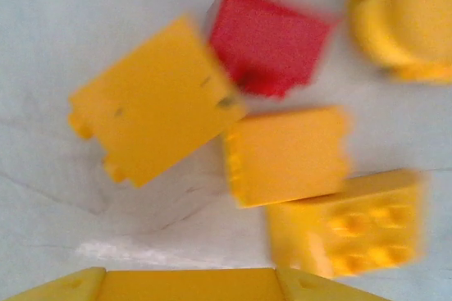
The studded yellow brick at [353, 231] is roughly 3 cm across.
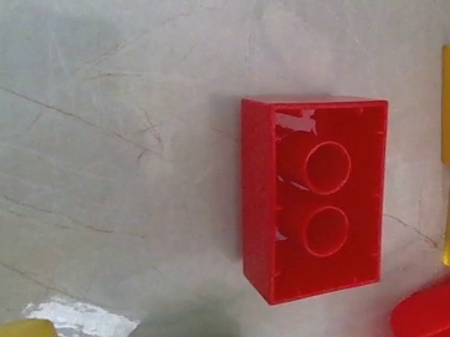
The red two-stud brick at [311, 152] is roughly 4 cm across.
